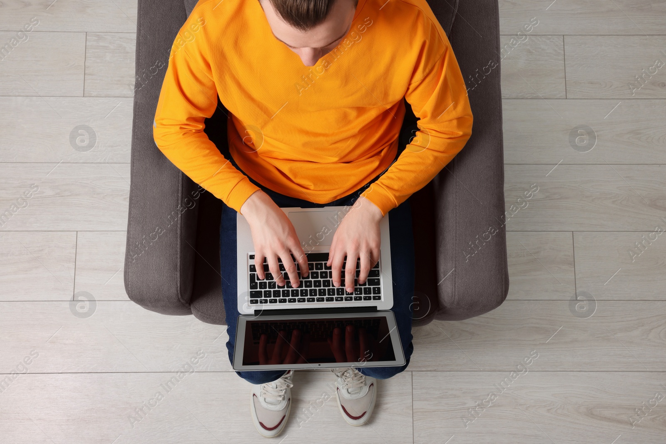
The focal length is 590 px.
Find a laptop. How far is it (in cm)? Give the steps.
Location: (314, 304)
Opposite edges: (238, 287), (395, 324)
Size in pixels = sqrt((395 - 238)^2 + (324 - 287)^2) = 161 px
Actual size: about 33.5 cm
Depth = focal length * actual size / size in pixels = 590 * 33.5 / 161 = 122.8 cm
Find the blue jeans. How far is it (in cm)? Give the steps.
Location: (398, 271)
Opposite edges: (222, 267), (413, 281)
Size in pixels = sqrt((413 - 222)^2 + (281 - 267)^2) = 192 px
Actual size: about 41.4 cm
Depth = focal length * actual size / size in pixels = 590 * 41.4 / 192 = 127.2 cm
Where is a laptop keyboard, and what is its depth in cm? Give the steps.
Location: (311, 284)
Opposite edges: (249, 286), (380, 284)
Size in pixels = sqrt((380 - 249)^2 + (286 - 284)^2) = 131 px
Actual size: about 27.3 cm
Depth = focal length * actual size / size in pixels = 590 * 27.3 / 131 = 123.0 cm
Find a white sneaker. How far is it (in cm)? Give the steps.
Location: (272, 405)
Opposite edges: (262, 435), (289, 370)
Size in pixels = sqrt((289 - 262)^2 + (435 - 370)^2) = 70 px
Actual size: about 18.7 cm
Depth = focal length * actual size / size in pixels = 590 * 18.7 / 70 = 157.6 cm
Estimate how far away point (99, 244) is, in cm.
167.1
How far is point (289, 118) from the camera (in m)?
1.157
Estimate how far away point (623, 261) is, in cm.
172.2
